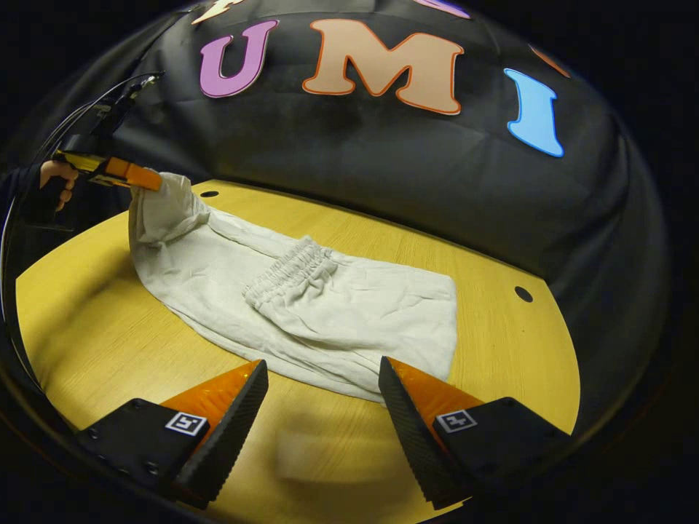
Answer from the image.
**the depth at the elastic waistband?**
The depth is 11.0 inches.

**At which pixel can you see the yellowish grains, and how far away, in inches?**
I don't see the yellowish grains anywhere in the frame.

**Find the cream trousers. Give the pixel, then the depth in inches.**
(306, 306), 10.5 inches

